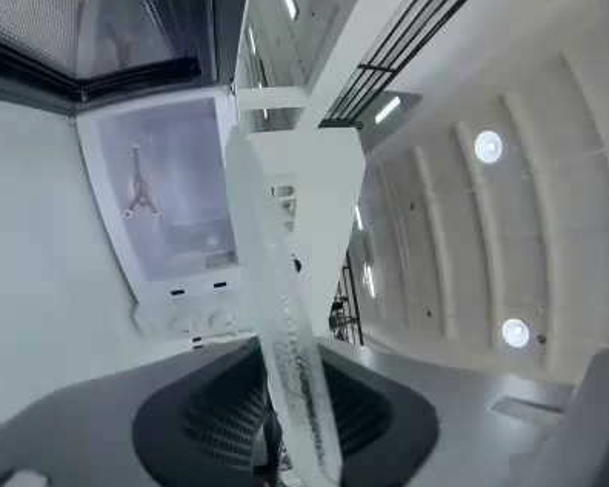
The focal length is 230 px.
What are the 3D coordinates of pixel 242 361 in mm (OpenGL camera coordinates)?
(-24, -48, -86)

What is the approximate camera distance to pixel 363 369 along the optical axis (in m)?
0.080

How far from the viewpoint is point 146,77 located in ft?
0.633

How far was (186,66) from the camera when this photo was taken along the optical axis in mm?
201

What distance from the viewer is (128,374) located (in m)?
0.063

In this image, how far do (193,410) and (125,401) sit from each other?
21 millimetres

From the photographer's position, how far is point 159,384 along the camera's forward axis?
0.062 m

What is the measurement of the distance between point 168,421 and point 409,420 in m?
0.065

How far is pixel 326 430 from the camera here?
0.083m

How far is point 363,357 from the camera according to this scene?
0.089 meters

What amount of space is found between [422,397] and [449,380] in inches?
0.55

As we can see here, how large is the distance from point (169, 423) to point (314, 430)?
6.3 cm

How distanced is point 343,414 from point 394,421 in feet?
0.103

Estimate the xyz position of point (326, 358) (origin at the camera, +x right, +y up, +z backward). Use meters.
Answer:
(0.009, -0.046, -0.089)

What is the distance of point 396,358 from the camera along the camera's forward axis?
8.6 centimetres

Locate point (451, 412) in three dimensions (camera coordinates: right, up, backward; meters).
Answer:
(0.043, -0.048, -0.054)

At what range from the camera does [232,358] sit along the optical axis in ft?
0.278
